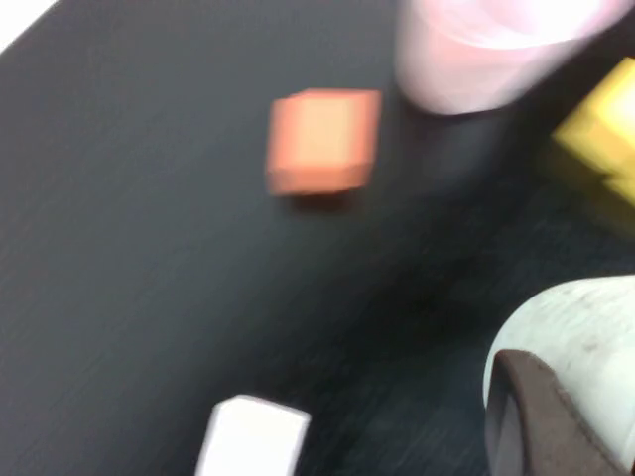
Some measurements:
The surface at 619,126 vs the surface at 156,148: is the first one farther from the camera? No
At what distance from the camera does the surface at 94,346 appear in centimeters? A rough figure will do. 31
Distance of the surface at 497,416 from the lens in centimeters? A rough figure will do. 11
